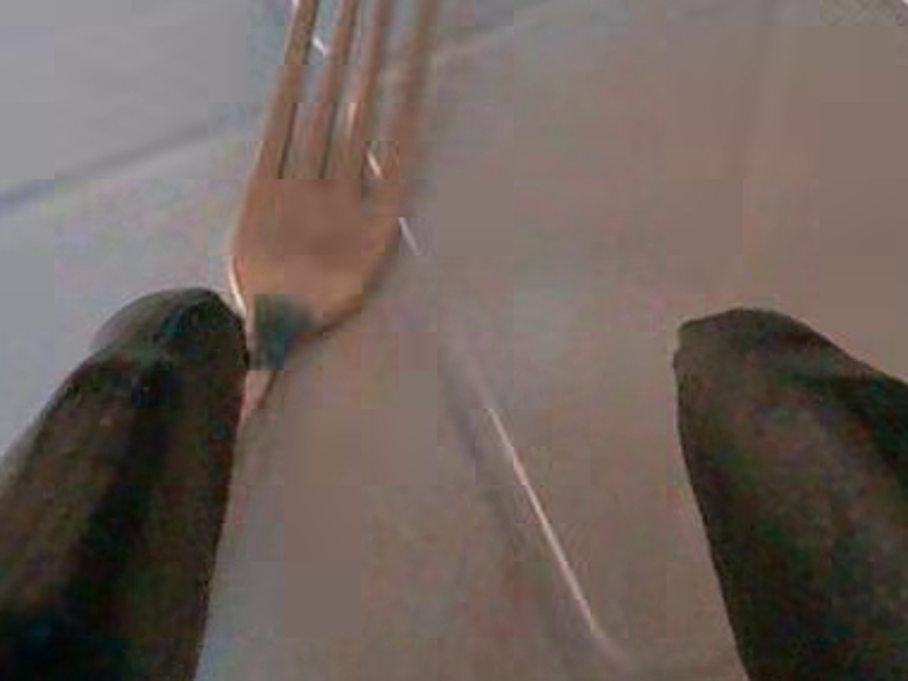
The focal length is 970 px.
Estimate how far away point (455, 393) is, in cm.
12.2
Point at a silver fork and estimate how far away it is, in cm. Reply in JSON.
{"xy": [316, 235], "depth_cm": 13.7}
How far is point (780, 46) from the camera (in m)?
0.167
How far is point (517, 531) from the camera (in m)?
0.111
